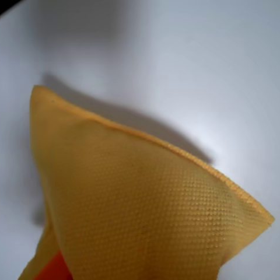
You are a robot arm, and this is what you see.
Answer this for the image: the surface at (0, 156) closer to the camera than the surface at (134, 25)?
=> No.
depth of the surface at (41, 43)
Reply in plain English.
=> About 4.6 in from the camera.
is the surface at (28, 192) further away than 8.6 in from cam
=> No.
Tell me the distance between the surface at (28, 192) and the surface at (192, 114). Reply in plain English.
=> Approximately 4.8 in.
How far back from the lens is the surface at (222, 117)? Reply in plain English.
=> The camera is 4.7 in from the surface at (222, 117).
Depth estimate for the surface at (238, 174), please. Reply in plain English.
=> Estimated at 5.1 in.
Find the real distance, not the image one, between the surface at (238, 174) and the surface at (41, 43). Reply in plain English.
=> I get 5.6 in.
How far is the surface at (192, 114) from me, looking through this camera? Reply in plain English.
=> 4.7 in from the camera.
